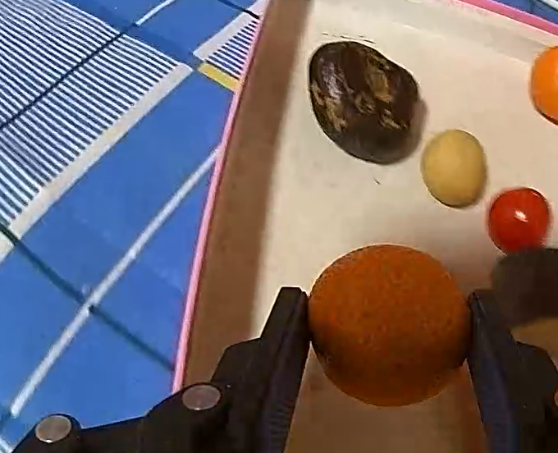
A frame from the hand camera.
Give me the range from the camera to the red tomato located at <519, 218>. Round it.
about 17 cm

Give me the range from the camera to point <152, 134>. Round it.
about 19 cm

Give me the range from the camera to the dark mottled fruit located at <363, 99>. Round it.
about 17 cm

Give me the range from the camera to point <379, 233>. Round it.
about 18 cm

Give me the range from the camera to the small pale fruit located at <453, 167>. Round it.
about 18 cm

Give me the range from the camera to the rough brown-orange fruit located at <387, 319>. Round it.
about 10 cm

